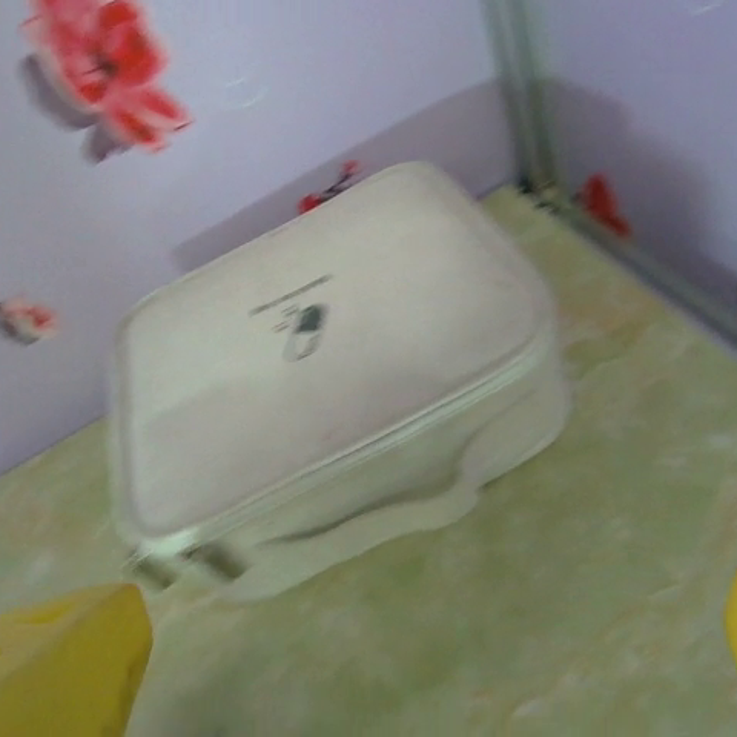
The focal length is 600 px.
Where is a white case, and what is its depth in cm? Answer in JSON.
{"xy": [335, 367], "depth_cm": 32.9}
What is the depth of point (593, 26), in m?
0.408
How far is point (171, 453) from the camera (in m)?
0.323
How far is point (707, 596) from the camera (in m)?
0.288
